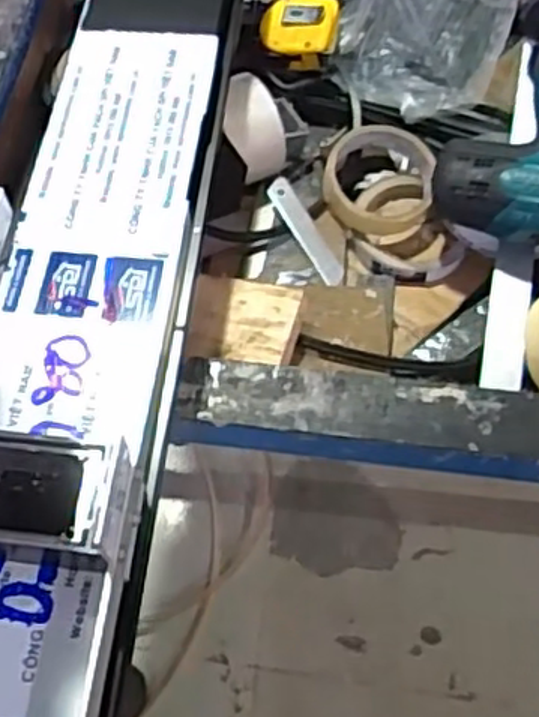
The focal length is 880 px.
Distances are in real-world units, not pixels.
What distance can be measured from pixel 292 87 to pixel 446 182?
0.194 meters

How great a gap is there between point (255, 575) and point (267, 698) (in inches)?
6.08

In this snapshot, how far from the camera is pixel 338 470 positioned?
4.419ft

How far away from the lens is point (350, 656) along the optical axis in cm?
122.3

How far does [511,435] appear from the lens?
0.524 metres

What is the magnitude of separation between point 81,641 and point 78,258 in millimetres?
211

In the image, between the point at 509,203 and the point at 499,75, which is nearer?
the point at 509,203

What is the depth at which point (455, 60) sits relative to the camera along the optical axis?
29.50 inches

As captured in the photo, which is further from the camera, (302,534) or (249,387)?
(302,534)

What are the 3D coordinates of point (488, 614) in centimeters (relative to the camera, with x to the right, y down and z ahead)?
(29.6, 34.3, 125.3)

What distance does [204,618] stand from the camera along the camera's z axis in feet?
4.070

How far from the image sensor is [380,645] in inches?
48.51

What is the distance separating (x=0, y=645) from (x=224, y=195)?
41.8 centimetres

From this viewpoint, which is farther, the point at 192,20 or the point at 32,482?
the point at 192,20

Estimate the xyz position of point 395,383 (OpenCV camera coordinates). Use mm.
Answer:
(76, 14, 538)

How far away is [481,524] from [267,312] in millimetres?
810

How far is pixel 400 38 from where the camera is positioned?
741 millimetres

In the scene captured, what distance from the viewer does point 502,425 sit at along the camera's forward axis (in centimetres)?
52.6

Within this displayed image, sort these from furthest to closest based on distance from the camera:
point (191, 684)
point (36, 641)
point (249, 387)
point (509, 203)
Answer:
point (191, 684), point (509, 203), point (249, 387), point (36, 641)

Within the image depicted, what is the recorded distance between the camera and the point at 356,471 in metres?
1.349

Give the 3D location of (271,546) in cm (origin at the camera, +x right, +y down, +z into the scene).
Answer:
(0.1, 26.3, 128.4)

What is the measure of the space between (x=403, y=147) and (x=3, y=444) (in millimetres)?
423

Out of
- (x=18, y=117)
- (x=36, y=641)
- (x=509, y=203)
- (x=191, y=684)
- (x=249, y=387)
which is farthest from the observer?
(x=191, y=684)
